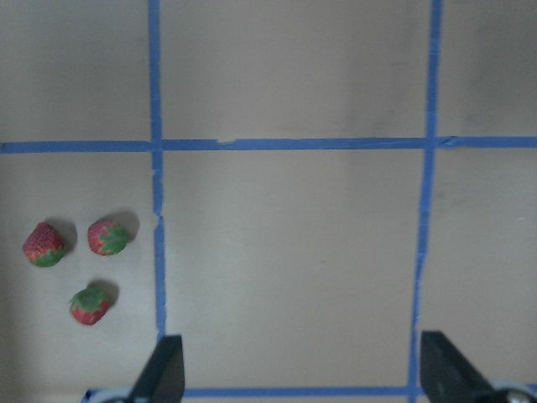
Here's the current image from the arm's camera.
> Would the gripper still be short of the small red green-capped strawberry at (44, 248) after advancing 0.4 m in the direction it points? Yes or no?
No.
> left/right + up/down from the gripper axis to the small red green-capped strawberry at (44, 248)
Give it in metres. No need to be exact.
0.21 m to the left and 0.00 m up.
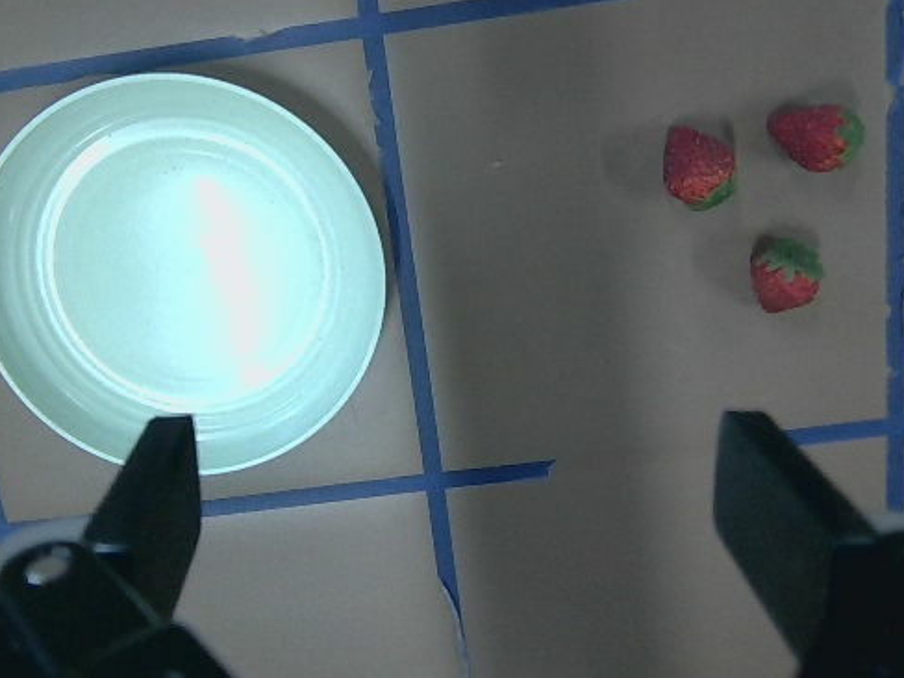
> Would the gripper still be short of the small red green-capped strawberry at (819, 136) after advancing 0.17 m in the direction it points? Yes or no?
Yes.
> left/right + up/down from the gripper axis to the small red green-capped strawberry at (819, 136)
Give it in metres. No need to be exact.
0.17 m to the right and 0.03 m up.
